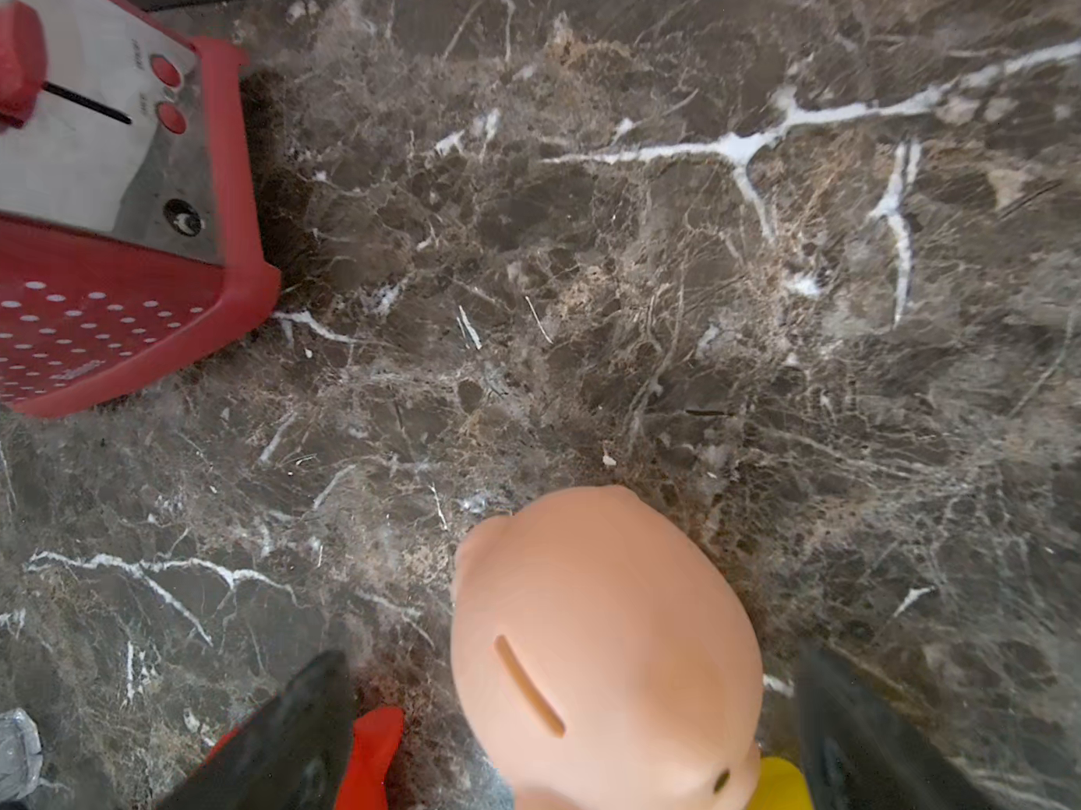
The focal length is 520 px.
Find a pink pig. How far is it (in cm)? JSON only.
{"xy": [605, 668], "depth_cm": 15.4}
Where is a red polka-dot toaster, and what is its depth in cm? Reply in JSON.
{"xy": [27, 238], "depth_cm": 22.5}
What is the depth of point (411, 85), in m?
0.311
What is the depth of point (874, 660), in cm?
21.6
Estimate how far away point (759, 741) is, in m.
0.230
